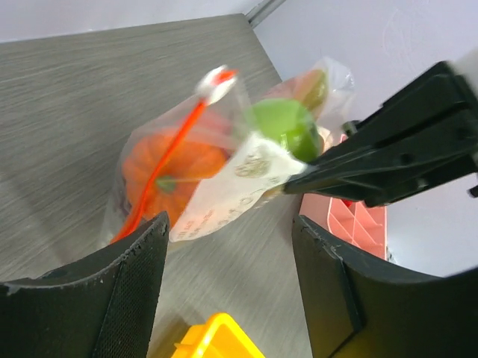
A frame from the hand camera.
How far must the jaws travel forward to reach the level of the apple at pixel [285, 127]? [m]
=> approximately 0.092m
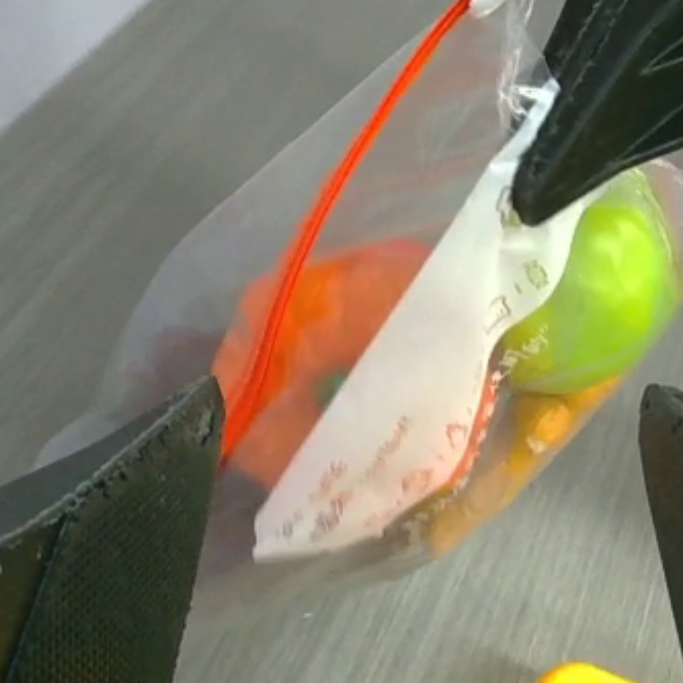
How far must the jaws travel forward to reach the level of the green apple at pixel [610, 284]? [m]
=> approximately 0.073m
